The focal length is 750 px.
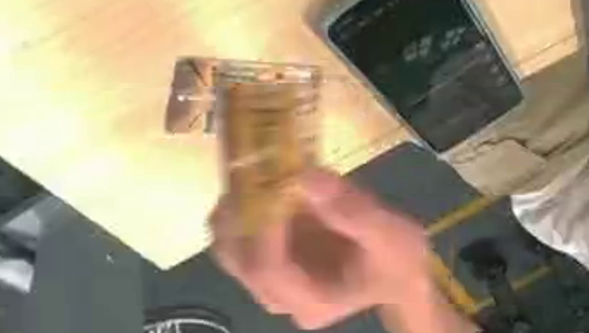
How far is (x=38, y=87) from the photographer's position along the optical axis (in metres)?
0.415

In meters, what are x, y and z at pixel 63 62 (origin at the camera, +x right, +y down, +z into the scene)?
(-0.114, -0.051, 0.408)

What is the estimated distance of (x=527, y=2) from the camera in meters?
0.460

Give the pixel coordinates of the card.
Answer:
(266, 145)

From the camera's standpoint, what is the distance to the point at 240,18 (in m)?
0.417

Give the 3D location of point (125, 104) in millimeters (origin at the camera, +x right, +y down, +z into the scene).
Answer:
(-91, -33, 439)

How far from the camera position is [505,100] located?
50.1 centimetres

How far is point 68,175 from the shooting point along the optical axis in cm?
46.6

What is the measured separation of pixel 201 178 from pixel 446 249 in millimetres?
1686

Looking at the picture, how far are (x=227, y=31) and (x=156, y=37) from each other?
1.46 inches

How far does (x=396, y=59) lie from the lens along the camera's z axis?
448 millimetres

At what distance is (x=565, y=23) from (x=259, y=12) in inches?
8.05

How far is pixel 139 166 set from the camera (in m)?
0.477

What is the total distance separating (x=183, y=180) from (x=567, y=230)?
48.5 centimetres

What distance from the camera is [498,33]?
47.3 cm
